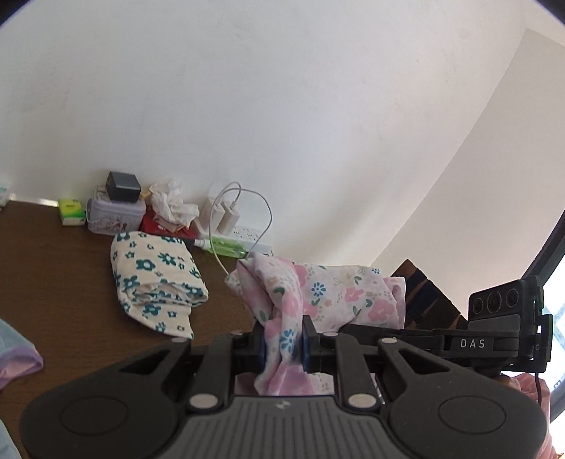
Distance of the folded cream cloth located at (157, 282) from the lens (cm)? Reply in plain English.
33.0 cm.
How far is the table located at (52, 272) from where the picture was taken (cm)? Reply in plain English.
That's 28.2 cm.
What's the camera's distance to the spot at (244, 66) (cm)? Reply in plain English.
Approximately 44.6 cm.
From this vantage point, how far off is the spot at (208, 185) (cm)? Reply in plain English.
57.1 cm from the camera.
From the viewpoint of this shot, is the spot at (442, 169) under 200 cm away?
Yes
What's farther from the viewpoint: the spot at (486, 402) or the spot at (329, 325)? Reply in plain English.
I'd go with the spot at (329, 325).
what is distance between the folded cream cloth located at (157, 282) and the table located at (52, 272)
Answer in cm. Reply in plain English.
About 17.4 cm.
